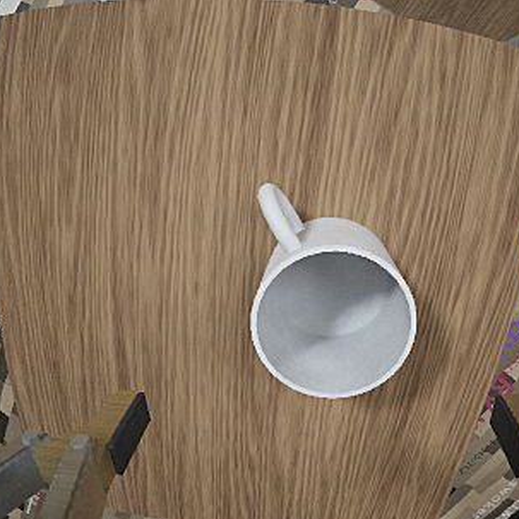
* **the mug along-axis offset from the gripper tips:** 193 mm
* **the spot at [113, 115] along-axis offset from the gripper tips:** 199 mm
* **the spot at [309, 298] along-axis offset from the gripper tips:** 193 mm
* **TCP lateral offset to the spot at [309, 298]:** left: 9 mm
